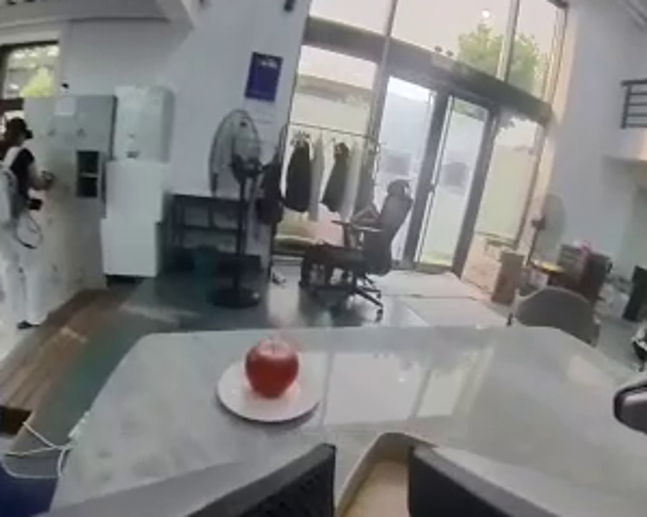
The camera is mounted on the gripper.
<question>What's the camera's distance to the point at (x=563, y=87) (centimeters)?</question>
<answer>370.1 centimeters</answer>
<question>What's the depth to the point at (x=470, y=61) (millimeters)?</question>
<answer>3663 millimeters</answer>
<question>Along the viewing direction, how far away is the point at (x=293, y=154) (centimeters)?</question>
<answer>328.2 centimeters</answer>
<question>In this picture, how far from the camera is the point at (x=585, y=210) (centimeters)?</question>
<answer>408.6 centimeters</answer>
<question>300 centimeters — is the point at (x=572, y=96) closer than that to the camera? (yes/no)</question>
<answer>no</answer>
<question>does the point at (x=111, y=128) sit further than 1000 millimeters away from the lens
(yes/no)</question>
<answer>yes</answer>
